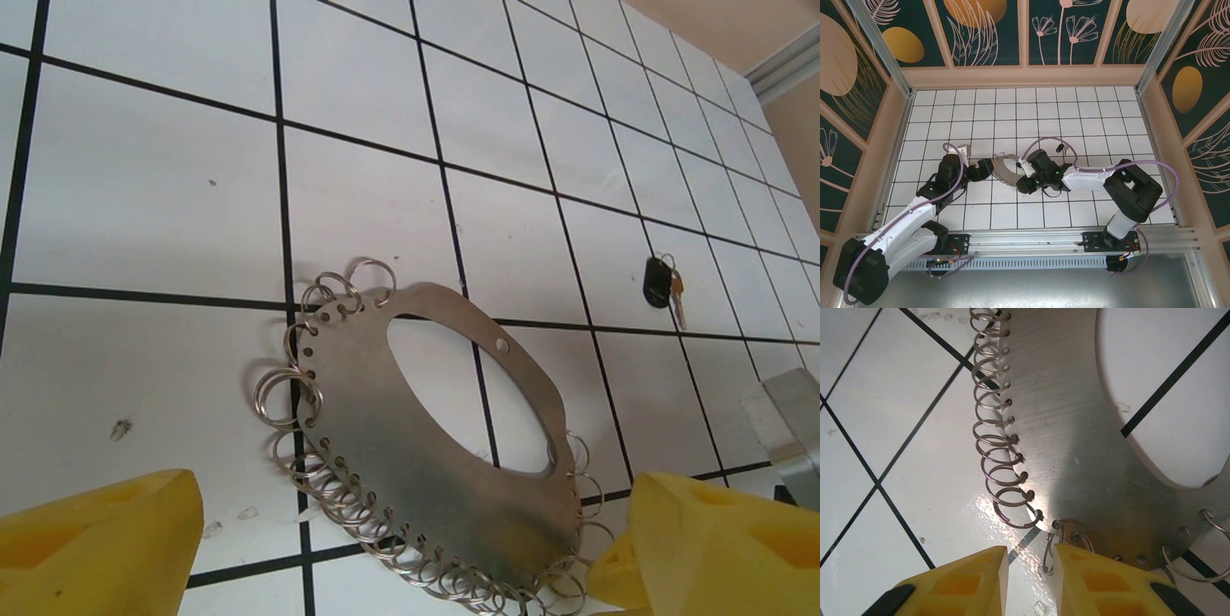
Question: Along the viewing direction, how far away is the spot at (772, 41)? Answer in a sentence.
Answer: Along the camera's viewing axis, the spot at (772, 41) is 69.7 cm out.

Question: Given the spot at (432, 343) and the spot at (59, 116), return the one farther from the camera. Answer in a sentence.
Answer: Of the pair the spot at (432, 343) and the spot at (59, 116), the one farther out is the spot at (432, 343).

Question: I wonder if the spot at (545, 218) is further away from the camera than the spot at (597, 145). Yes or no?
Answer: no

Question: Along the viewing direction, how far away is the spot at (479, 345)? Answer in a sentence.
Answer: The spot at (479, 345) sits 26.7 cm from the camera.

Question: Guess how far the spot at (42, 401) is from the lens. Answer in a sentence.
Answer: The distance between the lens and the spot at (42, 401) is 16.3 cm.

